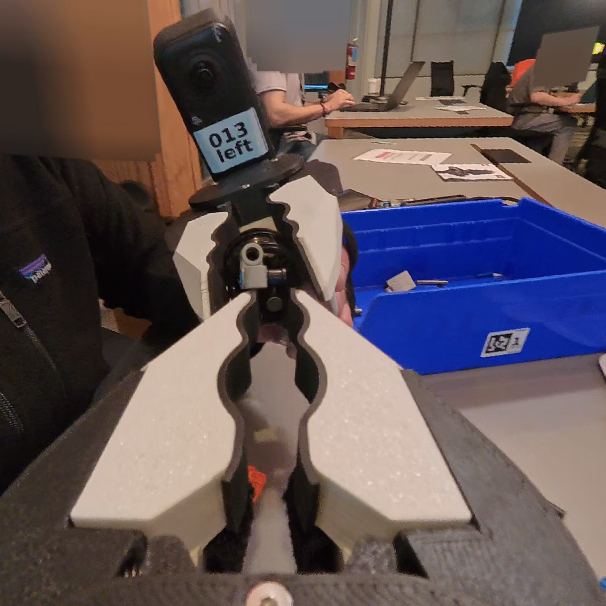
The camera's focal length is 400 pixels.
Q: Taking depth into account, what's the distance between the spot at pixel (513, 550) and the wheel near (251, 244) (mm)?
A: The estimated distance from the wheel near (251, 244) to the spot at pixel (513, 550) is 114 millimetres.
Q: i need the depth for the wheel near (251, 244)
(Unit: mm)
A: The picture puts the wheel near (251, 244) at a depth of 145 millimetres.
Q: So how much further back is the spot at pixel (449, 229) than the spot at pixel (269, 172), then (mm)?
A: The extra depth of the spot at pixel (449, 229) over the spot at pixel (269, 172) is 305 millimetres.
